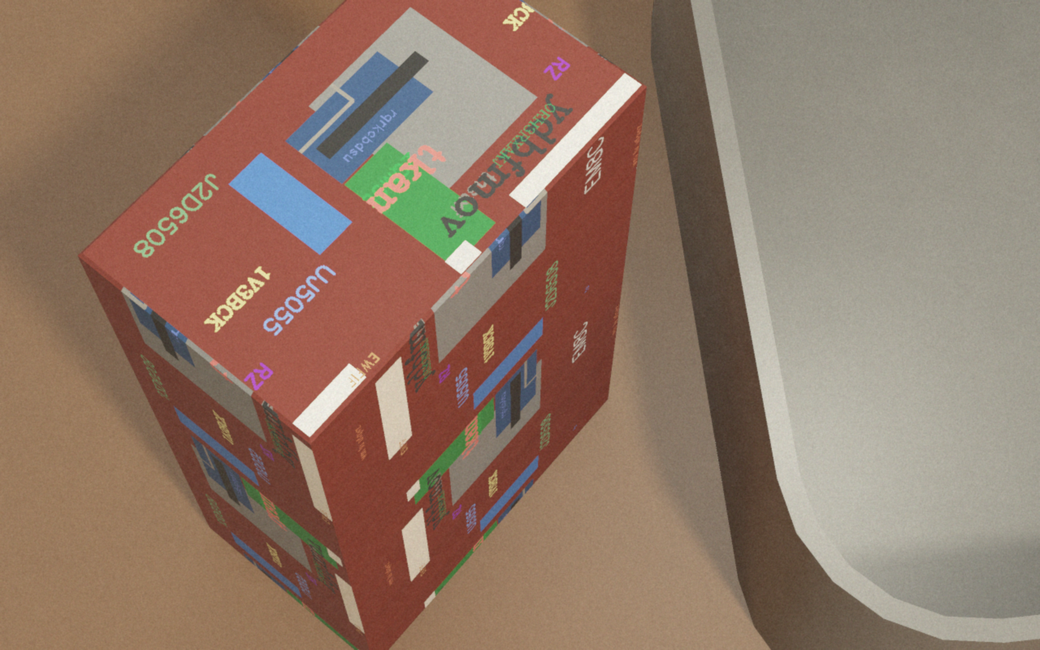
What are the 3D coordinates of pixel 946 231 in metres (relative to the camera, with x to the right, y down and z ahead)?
(0.122, -0.027, 0.516)

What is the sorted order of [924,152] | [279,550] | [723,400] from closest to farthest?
[279,550] → [723,400] → [924,152]

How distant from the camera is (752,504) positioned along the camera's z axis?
0.442 meters

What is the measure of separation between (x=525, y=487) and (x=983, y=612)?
0.407ft

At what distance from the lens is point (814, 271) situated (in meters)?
0.511

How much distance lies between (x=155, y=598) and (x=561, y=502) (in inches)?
4.34

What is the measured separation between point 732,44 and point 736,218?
12.5 cm

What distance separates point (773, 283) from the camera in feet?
1.671

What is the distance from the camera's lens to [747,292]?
0.425 metres

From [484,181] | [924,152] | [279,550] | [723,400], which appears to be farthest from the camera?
[924,152]

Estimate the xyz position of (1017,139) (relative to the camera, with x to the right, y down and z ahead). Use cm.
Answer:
(14.6, -5.5, 52.9)

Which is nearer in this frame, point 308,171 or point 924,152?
point 308,171

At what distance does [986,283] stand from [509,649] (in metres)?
0.171

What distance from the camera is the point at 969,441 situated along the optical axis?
490 millimetres

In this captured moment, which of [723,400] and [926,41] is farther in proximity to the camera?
[926,41]

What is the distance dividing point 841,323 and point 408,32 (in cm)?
19.5

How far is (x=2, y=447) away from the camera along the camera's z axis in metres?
0.491

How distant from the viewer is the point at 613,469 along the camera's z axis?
0.489 metres

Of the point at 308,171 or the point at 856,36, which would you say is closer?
the point at 308,171

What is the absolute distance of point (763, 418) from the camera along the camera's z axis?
16.35 inches

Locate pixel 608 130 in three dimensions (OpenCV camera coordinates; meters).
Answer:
(0.017, -0.038, 0.349)

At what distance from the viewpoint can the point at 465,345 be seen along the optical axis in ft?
1.179

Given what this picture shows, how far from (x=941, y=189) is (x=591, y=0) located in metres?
0.121
